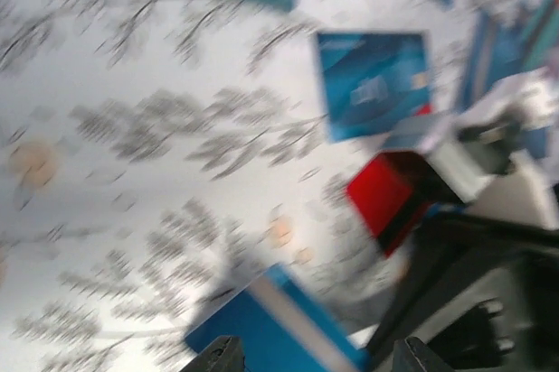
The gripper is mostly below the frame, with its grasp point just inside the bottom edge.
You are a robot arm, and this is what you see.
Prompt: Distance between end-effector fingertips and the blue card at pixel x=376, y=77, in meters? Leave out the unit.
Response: 0.164

